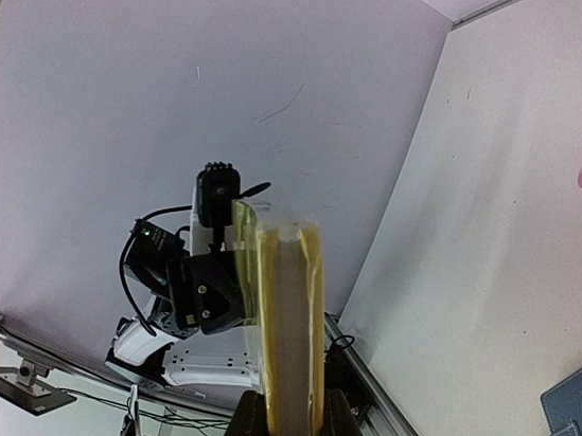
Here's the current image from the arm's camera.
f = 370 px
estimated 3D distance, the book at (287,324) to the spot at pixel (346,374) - 0.60 meters
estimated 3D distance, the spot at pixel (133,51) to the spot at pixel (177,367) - 0.59 meters
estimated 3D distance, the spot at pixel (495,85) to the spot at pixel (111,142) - 0.69 meters
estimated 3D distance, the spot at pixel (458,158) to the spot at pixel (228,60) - 0.46 meters
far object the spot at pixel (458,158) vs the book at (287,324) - The spot at pixel (458,158)
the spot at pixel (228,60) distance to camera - 0.66 meters
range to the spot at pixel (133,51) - 0.62 meters
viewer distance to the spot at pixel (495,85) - 0.50 meters
